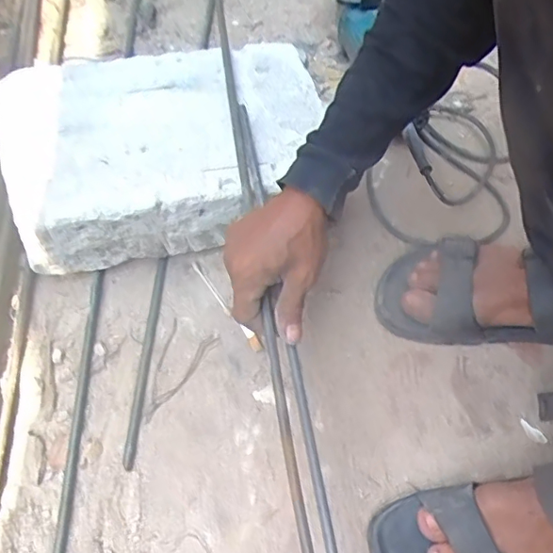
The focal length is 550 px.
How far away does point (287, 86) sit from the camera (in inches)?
23.20

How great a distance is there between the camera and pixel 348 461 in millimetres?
498

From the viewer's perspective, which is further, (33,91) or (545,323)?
(33,91)

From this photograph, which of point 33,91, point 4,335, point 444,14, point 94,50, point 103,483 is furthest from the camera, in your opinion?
point 94,50

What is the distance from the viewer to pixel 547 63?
0.302 metres

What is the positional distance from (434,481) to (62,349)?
1.249ft

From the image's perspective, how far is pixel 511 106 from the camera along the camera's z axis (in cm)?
36.2

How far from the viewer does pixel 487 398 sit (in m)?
0.530

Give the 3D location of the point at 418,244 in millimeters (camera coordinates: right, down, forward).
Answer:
(159, -36, 605)

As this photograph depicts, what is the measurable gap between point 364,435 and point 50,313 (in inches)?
13.49

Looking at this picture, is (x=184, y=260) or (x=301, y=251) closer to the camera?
(x=301, y=251)

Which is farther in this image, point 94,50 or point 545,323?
point 94,50

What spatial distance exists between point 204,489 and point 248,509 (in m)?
0.043

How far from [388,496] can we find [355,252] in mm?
255

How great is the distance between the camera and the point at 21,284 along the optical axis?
0.583 m

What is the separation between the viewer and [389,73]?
41.0 centimetres

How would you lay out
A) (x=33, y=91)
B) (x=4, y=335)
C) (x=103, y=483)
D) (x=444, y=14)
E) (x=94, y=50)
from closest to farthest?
(x=444, y=14)
(x=103, y=483)
(x=4, y=335)
(x=33, y=91)
(x=94, y=50)

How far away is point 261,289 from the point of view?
0.428m

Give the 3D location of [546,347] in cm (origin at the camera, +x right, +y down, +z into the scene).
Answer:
(27.9, 7.3, 55.4)

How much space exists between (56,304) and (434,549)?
1.419 feet

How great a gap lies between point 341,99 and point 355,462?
319mm

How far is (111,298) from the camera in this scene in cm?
57.4

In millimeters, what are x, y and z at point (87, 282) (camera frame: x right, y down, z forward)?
(-199, 6, 579)
